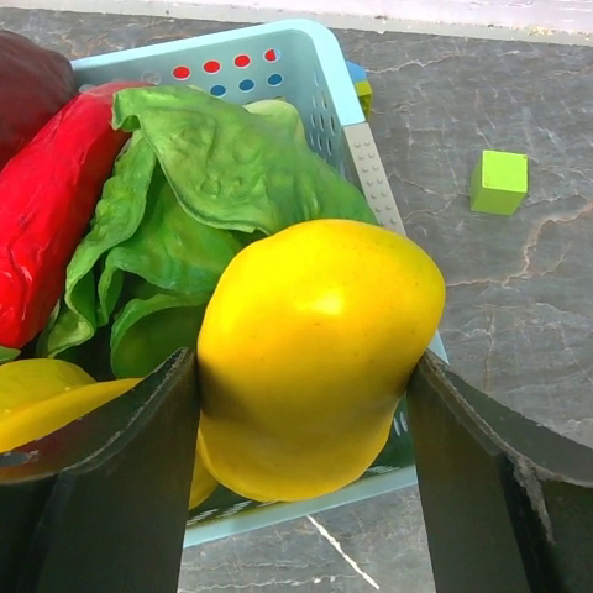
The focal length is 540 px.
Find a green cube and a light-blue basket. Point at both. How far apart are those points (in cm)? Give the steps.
Green cube: at (502, 169), depth ≈ 28.8 cm
Light-blue basket: at (269, 61), depth ≈ 26.4 cm
Difference across the image ≈ 13.3 cm
Depth difference = 28.8 - 26.4 = 2.4 cm
Total distance = √(difference across the image² + depth difference²) = √(13.3² + 2.4²) = 13.5 cm
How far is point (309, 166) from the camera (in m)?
0.17
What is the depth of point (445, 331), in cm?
28.2
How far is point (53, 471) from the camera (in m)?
0.07
